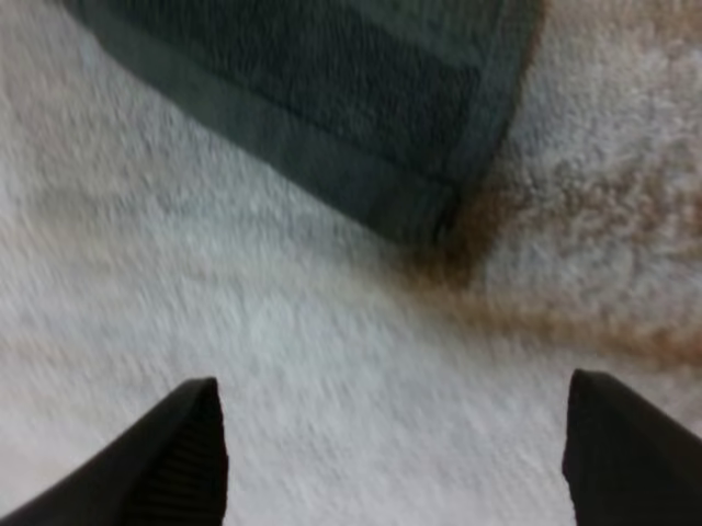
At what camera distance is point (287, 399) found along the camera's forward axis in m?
0.214

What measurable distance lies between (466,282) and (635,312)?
0.134 ft

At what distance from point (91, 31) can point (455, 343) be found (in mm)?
145

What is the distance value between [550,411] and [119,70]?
16.0cm

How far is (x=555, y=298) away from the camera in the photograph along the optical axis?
0.540ft

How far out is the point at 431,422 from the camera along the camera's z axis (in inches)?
7.52

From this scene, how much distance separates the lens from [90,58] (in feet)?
0.687

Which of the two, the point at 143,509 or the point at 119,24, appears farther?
the point at 119,24

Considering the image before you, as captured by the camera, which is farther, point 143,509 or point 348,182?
point 348,182

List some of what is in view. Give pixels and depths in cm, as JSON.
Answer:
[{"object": "crumpled towel", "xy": [361, 99], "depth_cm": 17.1}]

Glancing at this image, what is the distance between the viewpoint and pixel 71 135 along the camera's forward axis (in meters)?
0.222

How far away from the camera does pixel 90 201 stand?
0.744 feet

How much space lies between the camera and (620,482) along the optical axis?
0.308 ft

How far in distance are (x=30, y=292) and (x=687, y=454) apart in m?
0.238

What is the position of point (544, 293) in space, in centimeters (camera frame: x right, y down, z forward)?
(4.6, 0.5, 16.5)

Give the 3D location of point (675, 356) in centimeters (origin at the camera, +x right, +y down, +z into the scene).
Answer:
(7.3, 1.9, 15.6)

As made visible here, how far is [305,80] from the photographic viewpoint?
17.7 cm
